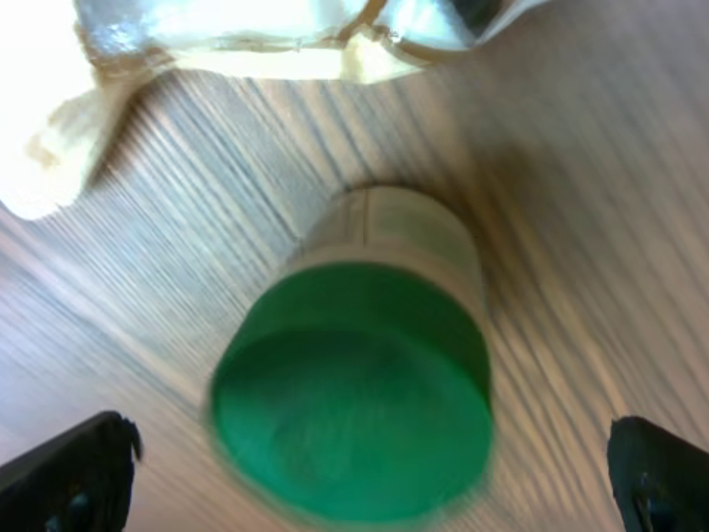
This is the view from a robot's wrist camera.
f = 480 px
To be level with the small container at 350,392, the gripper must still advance 8 mm.
